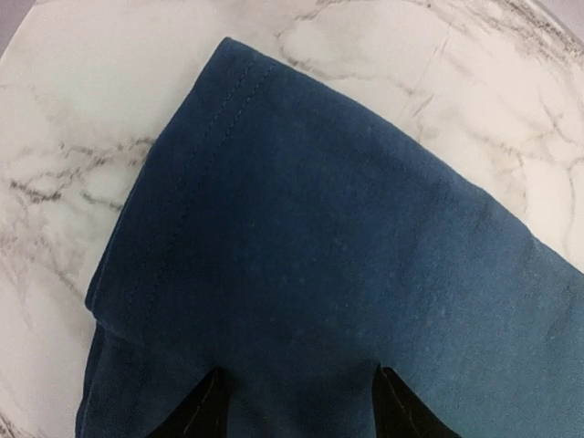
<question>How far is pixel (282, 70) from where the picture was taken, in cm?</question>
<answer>roughly 9.5cm</answer>
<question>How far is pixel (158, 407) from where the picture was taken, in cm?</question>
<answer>roughly 9.0cm</answer>
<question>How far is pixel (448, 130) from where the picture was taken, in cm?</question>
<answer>roughly 10.5cm</answer>
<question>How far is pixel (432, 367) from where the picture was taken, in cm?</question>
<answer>roughly 9.8cm</answer>
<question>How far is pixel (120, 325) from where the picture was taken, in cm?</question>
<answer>roughly 8.8cm</answer>
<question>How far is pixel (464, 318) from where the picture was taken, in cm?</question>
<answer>roughly 9.9cm</answer>
